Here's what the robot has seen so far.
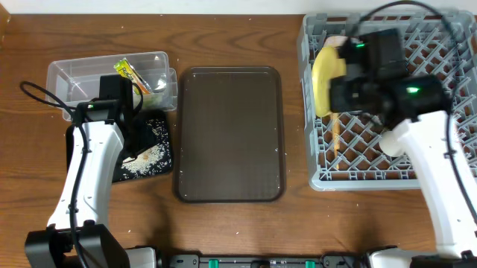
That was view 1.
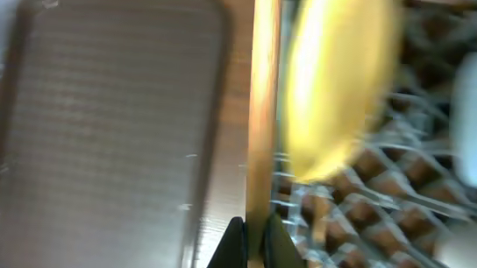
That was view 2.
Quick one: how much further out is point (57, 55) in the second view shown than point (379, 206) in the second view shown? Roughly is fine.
9 centimeters

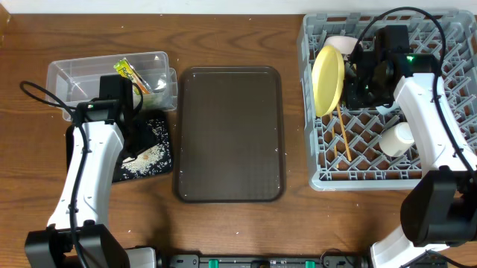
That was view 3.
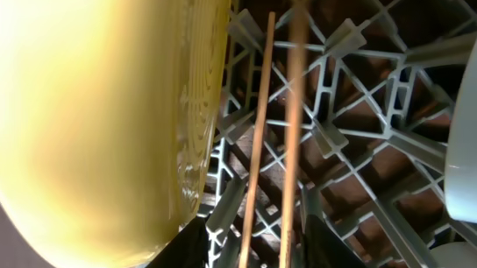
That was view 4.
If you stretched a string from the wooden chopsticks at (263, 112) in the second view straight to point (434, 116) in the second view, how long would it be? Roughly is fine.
29 centimeters

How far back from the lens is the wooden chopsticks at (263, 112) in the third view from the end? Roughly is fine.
8 centimeters

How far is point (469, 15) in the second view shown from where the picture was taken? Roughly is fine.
29 centimeters

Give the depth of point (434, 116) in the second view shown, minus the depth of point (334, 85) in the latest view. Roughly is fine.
9 centimeters

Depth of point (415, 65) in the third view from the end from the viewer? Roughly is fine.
30 centimeters

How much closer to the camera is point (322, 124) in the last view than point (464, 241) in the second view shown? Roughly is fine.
6 centimeters

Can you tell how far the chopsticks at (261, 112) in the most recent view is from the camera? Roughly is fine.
20 centimeters

